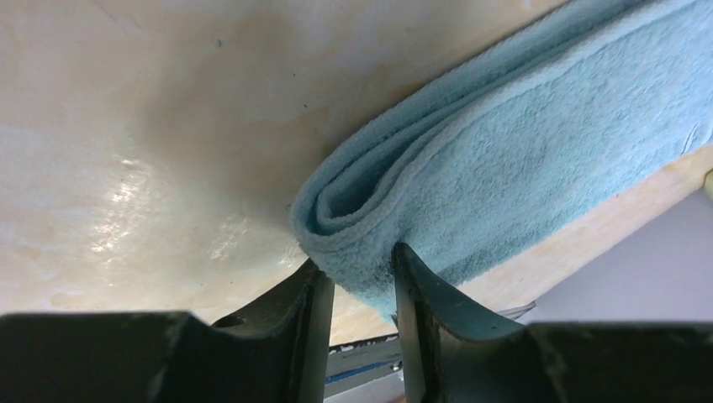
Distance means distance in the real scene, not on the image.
1. Next, the distance between the spot at 380,234 and the spot at 523,264.
295 mm
2. Next, the distance between the spot at 427,124 and the spot at 367,195.
30 mm
3. Next, the distance between the spot at 284,228 and the spot at 669,49.
162 mm
